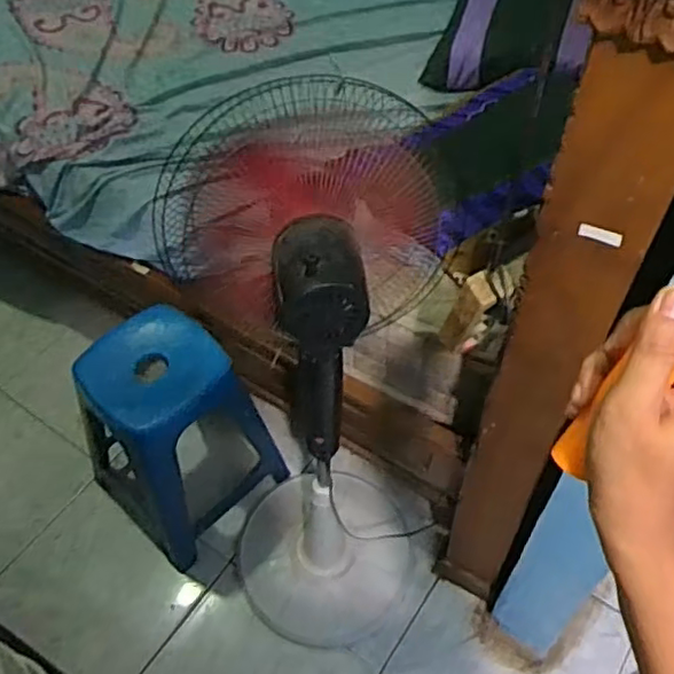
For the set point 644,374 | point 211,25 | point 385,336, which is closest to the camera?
point 644,374

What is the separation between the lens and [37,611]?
151.8cm

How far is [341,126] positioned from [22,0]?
944mm

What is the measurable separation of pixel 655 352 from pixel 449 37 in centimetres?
150.1

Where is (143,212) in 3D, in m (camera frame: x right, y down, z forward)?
(-0.400, -0.257, 1.440)

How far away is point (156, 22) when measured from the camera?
1.775 metres

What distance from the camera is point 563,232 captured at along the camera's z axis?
28.56 inches

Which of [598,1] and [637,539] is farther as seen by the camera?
[598,1]

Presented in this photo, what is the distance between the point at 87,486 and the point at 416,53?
4.398 ft

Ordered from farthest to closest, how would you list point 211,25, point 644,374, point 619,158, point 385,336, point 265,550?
1. point 211,25
2. point 265,550
3. point 385,336
4. point 619,158
5. point 644,374

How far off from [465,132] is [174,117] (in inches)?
25.63

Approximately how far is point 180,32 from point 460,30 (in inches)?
27.38

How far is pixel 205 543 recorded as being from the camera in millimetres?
1559

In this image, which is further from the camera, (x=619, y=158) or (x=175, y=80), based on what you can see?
(x=175, y=80)

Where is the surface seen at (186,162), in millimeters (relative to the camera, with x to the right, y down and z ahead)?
(-309, -359, 1428)

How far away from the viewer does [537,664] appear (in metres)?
1.402

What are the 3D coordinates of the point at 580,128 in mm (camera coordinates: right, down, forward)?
(219, -187, 627)

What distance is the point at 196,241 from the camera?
4.722 feet

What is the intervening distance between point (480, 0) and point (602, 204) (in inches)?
44.48

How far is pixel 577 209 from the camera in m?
0.694

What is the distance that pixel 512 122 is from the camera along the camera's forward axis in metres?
1.454

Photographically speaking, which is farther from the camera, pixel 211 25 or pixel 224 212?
pixel 211 25

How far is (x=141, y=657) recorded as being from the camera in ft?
4.767
